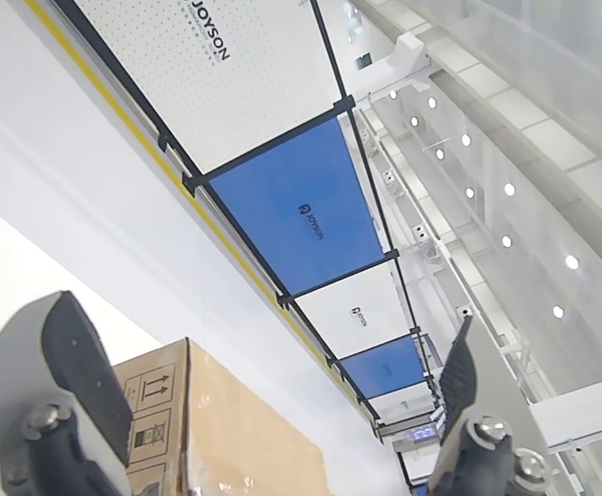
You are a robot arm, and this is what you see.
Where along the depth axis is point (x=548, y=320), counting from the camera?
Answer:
The depth is 808.5 centimetres.
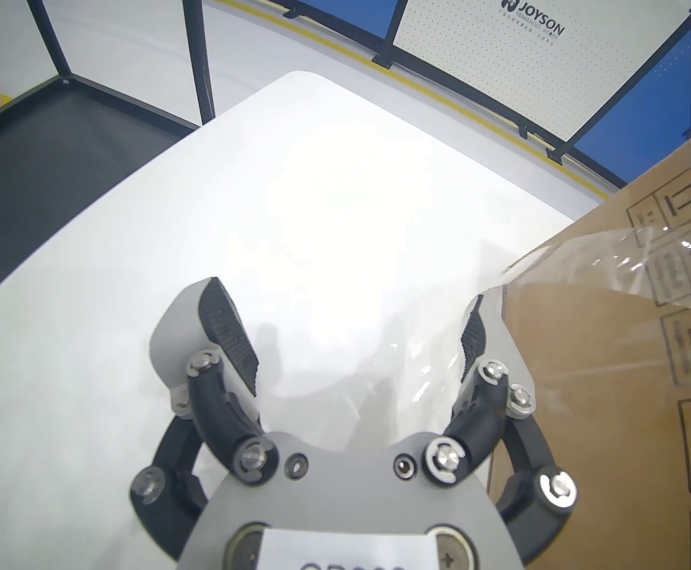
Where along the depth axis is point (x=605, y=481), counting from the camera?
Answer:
The depth is 9.5 centimetres.
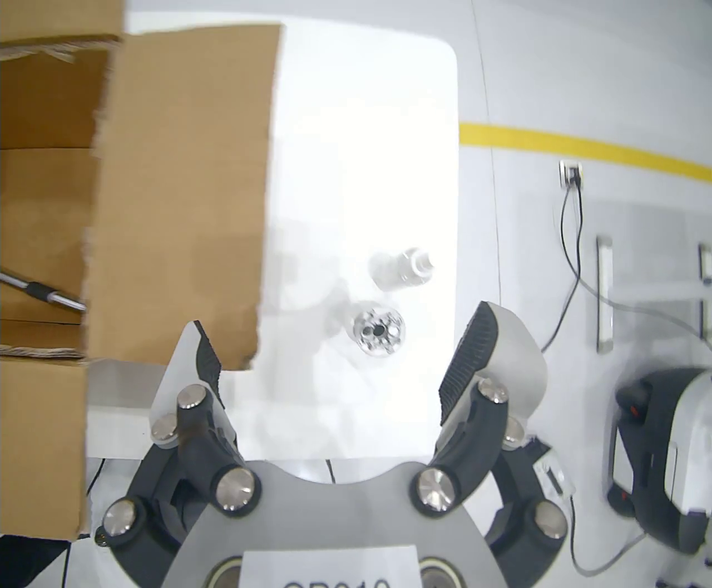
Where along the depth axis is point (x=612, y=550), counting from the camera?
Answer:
The depth is 103.7 centimetres.
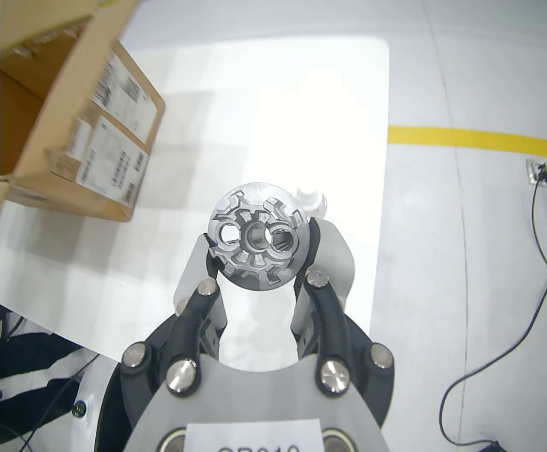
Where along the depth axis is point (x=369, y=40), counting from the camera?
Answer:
The depth is 35.2 centimetres.
